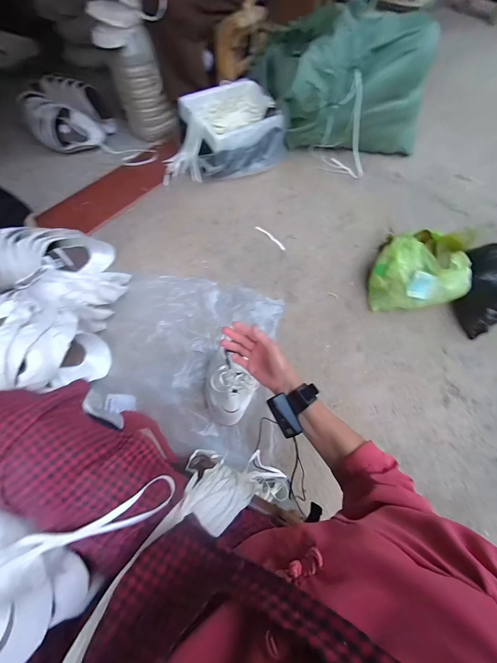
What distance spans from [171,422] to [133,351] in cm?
23.2

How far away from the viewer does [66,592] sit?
307 mm

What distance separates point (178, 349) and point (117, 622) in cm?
61.8

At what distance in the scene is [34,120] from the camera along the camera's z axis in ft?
3.507

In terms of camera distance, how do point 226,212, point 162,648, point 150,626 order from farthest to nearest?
point 226,212 → point 150,626 → point 162,648

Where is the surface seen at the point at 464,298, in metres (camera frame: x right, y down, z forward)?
(0.707, -0.109, 0.895)

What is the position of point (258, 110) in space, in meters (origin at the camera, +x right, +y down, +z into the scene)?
(0.040, -0.888, 1.103)

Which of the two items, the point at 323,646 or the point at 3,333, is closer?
the point at 323,646

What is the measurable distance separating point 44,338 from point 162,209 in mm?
664

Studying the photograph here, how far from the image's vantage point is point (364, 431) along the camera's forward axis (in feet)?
2.591

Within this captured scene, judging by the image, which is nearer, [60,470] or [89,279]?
[60,470]

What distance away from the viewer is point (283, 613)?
19.3cm

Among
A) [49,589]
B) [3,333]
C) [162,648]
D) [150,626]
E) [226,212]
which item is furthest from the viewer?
[226,212]

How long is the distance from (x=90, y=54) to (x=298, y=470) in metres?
2.246

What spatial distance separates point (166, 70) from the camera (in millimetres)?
1003

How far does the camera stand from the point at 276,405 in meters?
0.445

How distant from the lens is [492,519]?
70.2 cm

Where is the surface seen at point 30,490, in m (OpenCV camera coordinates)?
(-0.247, 0.180, 0.311)

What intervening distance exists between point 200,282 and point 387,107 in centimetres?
106.2

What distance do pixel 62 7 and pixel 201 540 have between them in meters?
2.276

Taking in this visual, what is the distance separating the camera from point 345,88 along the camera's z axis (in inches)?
39.62

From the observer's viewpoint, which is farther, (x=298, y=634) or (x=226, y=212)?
(x=226, y=212)

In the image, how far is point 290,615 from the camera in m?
0.190
